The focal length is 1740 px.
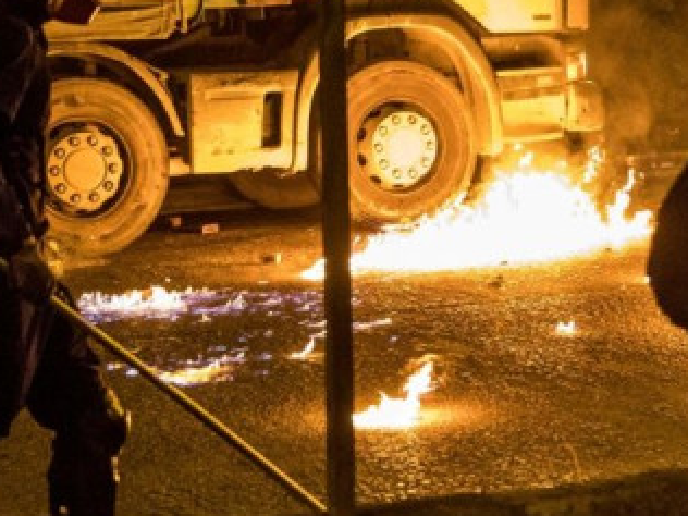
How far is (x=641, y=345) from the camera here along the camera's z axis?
7.94m

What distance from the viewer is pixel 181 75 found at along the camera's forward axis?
11458mm

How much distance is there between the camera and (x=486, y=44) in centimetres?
1219

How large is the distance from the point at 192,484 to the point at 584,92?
6.95 meters

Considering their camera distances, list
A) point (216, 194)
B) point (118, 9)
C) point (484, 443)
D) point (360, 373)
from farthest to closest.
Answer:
point (216, 194), point (118, 9), point (360, 373), point (484, 443)

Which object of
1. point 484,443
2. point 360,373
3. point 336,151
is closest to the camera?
point 336,151

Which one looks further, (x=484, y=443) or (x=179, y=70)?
(x=179, y=70)

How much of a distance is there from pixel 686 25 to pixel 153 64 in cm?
834

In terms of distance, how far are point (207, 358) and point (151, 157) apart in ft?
11.3

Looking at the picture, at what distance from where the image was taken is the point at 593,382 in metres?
7.29

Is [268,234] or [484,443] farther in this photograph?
[268,234]

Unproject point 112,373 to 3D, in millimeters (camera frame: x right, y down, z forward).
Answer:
(-1034, 514, 7865)

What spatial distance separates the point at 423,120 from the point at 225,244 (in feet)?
5.48

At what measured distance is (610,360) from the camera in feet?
25.2

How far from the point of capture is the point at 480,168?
509 inches

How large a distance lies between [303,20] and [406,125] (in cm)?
102

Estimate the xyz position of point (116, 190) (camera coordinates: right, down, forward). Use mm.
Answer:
(-1454, -434, 11199)

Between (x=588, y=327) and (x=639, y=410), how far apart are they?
158 centimetres

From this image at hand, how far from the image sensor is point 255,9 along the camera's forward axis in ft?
39.1

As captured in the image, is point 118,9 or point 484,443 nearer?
point 484,443

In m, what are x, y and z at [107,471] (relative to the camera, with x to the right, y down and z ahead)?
(-0.59, 0.53, 4.39)

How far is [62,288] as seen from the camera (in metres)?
4.32

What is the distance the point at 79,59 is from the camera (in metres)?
11.2
